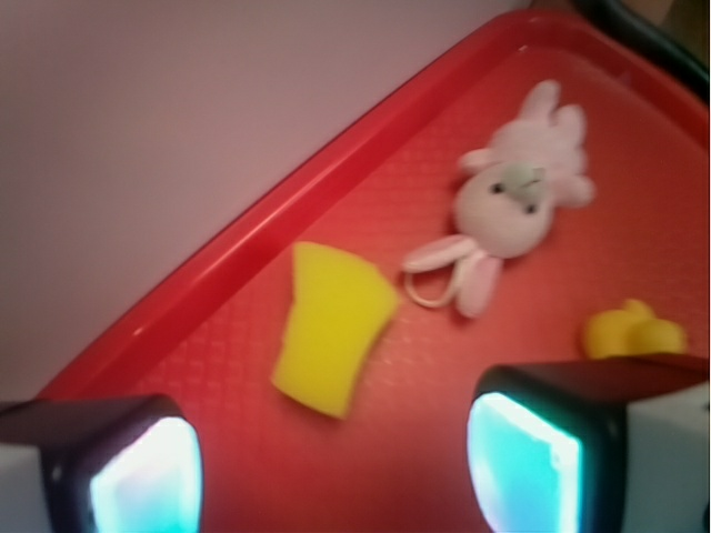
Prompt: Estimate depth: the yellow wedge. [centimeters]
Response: 13.9 cm

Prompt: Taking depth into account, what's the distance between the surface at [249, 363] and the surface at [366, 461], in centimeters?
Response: 6.1 cm

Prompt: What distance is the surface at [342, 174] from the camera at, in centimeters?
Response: 17.4 cm

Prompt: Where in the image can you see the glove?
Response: I'd need a view that shows the glove, and this one doesn't.

